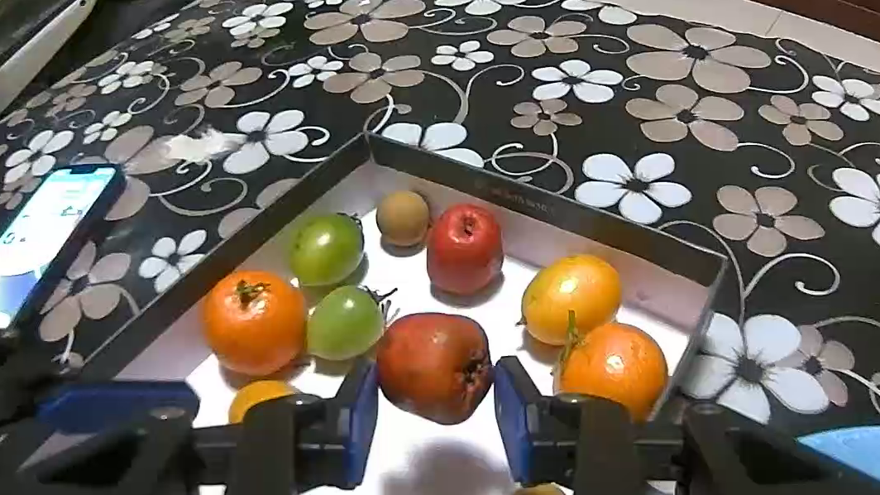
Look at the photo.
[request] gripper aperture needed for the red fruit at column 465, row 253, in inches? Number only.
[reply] 1.2
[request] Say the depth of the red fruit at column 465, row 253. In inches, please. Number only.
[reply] 9.4
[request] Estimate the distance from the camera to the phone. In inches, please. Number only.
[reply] 12.3
